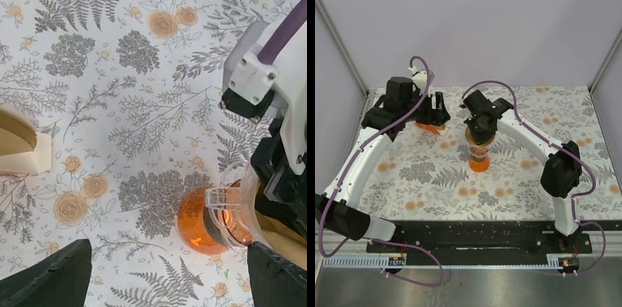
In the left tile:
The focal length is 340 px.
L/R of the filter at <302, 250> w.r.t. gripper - Right.
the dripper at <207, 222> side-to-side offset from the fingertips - 40 mm to the right.
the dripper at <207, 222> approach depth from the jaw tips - 146 mm.
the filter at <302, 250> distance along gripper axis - 58 mm.
